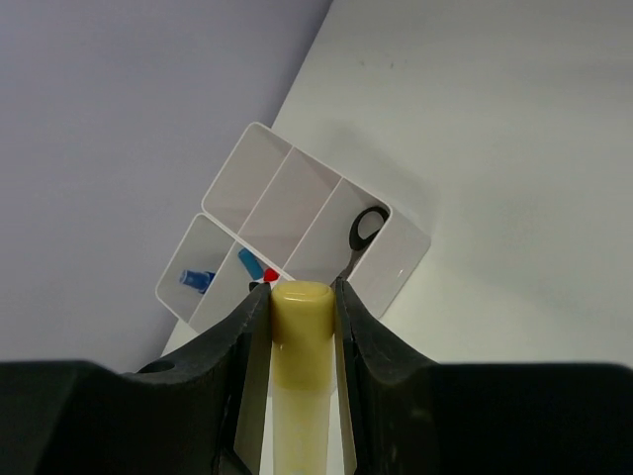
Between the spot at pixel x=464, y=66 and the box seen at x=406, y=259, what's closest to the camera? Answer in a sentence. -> Between the spot at pixel x=464, y=66 and the box seen at x=406, y=259, the one more in the foreground is the box seen at x=406, y=259.
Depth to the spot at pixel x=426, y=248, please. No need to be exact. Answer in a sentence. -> From the lens, the spot at pixel x=426, y=248 is about 34 cm away.
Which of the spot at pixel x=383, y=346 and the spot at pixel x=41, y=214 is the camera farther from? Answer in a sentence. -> Between the spot at pixel x=383, y=346 and the spot at pixel x=41, y=214, the one lying at greater depth is the spot at pixel x=41, y=214.
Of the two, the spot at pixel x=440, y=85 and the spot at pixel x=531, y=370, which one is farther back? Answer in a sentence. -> Depth comparison of the spot at pixel x=440, y=85 and the spot at pixel x=531, y=370: the farther is the spot at pixel x=440, y=85.
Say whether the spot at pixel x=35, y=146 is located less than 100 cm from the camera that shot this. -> Yes.
